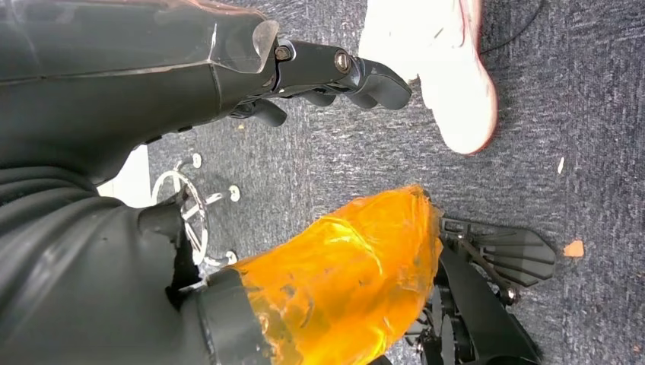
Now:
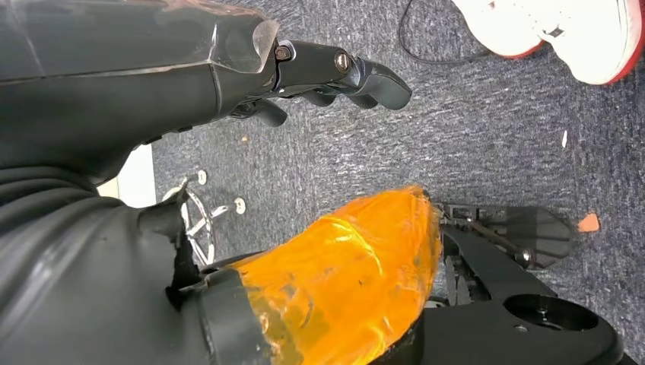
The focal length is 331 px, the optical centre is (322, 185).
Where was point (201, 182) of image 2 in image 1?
[195, 166]
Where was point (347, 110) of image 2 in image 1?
[347, 110]
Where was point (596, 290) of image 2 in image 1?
[573, 311]
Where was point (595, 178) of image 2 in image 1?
[585, 206]
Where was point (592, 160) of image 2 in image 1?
[585, 189]
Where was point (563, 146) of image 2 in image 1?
[559, 172]
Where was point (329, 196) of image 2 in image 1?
[324, 194]
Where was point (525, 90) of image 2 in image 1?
[528, 111]
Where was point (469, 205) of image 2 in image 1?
[461, 219]
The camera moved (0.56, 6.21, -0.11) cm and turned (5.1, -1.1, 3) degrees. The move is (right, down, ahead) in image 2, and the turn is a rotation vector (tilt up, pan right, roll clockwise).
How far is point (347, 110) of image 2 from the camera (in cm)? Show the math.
Match in image 1: (347, 110)
Lens distortion: small
With the camera's turn undone = (347, 110) rotated by (-5.1, 1.1, -3) degrees = (350, 139)
Parallax in y = 139 - 110 = 29 px
Pixels from centre = 139 - 185 = -46 px
Depth = (focal length * move down - pixels from centre * move ahead) / parallax = (331 * 6.21 - (-46) * (-0.11)) / 29 = (2055.51 - 5.06) / 29 = 2050.45 / 29 = 70.7 cm
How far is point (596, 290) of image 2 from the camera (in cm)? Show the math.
Match in image 1: (573, 311)
Lens distortion: small
With the camera's turn undone = (573, 311) rotated by (-5.1, 1.1, -3) degrees = (600, 334)
Parallax in y = 334 - 290 = 44 px
Pixels from centre = 334 - 185 = 149 px
Depth = (focal length * move down - pixels from centre * move ahead) / parallax = (331 * 6.21 - 149 * (-0.11)) / 44 = (2055.51 - (-16.39)) / 44 = 2071.9 / 44 = 47.1 cm
